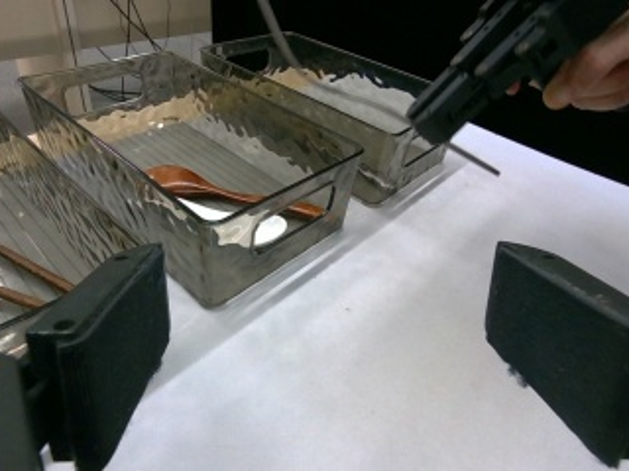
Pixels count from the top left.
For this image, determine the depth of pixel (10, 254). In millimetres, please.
Approx. 280mm.

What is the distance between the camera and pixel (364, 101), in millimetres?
Approx. 535mm.

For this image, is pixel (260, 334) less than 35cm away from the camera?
Yes.

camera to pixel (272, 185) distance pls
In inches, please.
Approx. 16.0in.

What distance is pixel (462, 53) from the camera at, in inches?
Approx. 10.6in.

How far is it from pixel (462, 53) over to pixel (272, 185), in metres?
Approx. 0.201m.

